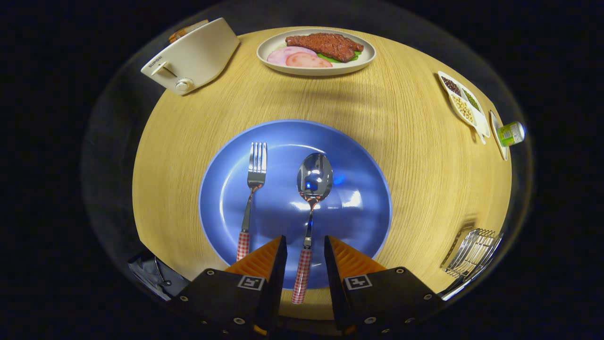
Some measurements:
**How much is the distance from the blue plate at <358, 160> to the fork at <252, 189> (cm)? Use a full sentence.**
The 3D distance between the blue plate at <358, 160> and the fork at <252, 189> comes to 11.9 cm.

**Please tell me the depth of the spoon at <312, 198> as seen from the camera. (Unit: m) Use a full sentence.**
The spoon at <312, 198> lies at roughly 0.159 m from the camera.

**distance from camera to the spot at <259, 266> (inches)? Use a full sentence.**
The distance from the camera to the spot at <259, 266> is 3.4 in.

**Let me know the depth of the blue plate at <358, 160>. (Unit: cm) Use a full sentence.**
The camera sees the blue plate at <358, 160> at a depth of 14.7 cm.

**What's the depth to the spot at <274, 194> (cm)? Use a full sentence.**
The spot at <274, 194> lies at roughly 16.8 cm from the camera.

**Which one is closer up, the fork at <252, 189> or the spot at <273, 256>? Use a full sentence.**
The fork at <252, 189> and the spot at <273, 256> differ in depth, and the closer of them is the spot at <273, 256>.

